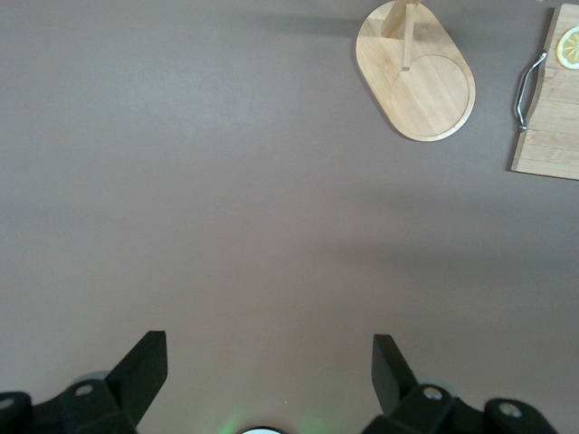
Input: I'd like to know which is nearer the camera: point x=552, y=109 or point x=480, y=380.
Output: point x=552, y=109
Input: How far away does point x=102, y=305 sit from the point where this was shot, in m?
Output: approx. 0.651 metres
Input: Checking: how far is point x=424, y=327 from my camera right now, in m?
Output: approx. 0.630 metres
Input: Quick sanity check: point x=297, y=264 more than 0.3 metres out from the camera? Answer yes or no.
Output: yes
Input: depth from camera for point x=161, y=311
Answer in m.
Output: approx. 0.648 metres
